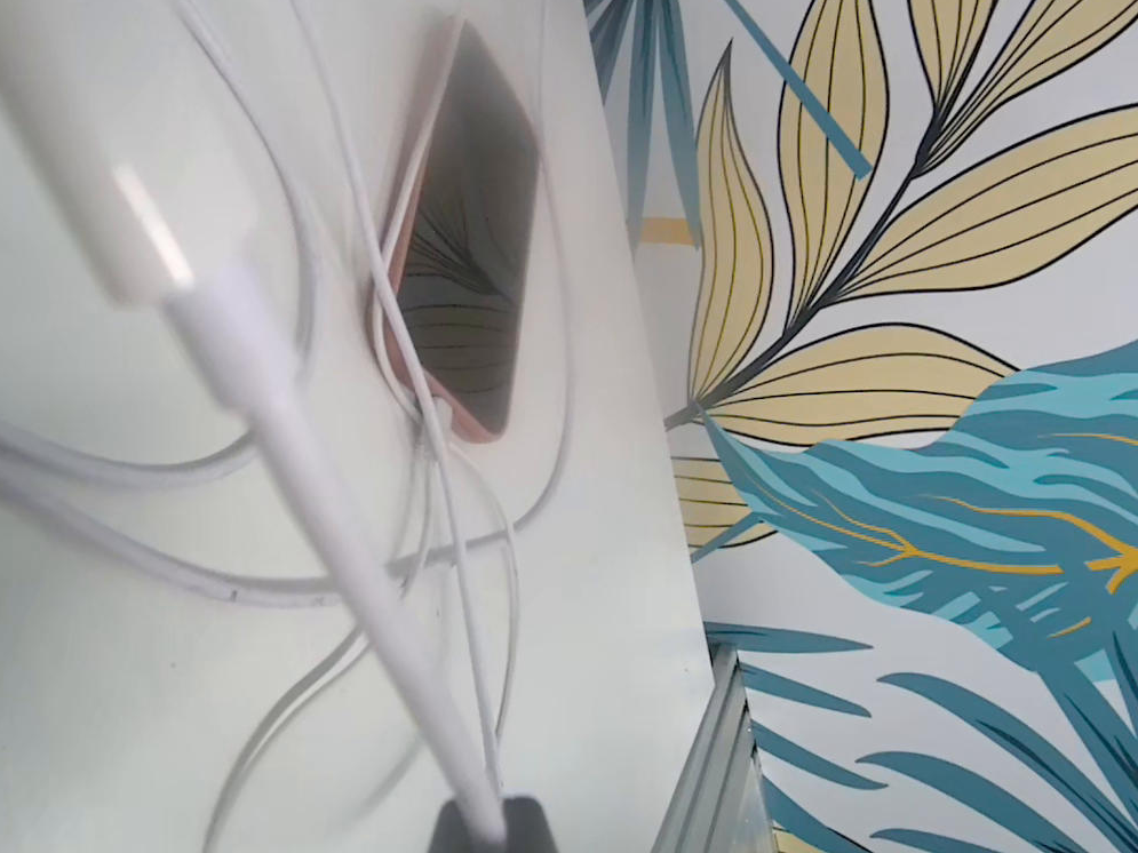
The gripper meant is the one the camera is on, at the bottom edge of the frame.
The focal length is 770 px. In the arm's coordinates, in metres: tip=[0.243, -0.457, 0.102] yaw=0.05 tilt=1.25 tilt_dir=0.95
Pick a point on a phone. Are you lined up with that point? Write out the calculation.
Phone: pixel (469, 212)
Going straight down, the gripper lands at: (57, 793)
Error right in the picture ≈ 0.127 m
Error up in the picture ≈ 0.180 m
Picture right, in the arm's axes = (cos(yaw), sin(yaw)) = (cos(0.05), sin(0.05)) = (0.999, 0.050)
Picture up, in the arm's axes = (-sin(yaw), cos(yaw)) = (-0.050, 0.999)
Move = error right × picture right + error up × picture up = 0.127 × (0.999, 0.050) + 0.180 × (-0.050, 0.999) = (0.118, 0.186) m
Target = tip + move = (0.243, -0.457) + (0.118, 0.186) = (0.361, -0.271) m
Distance to move = √(0.118² + 0.186²) = 0.220 m
Lined up (within 0.02 m)? 0.220 ≥ 0.02, so no
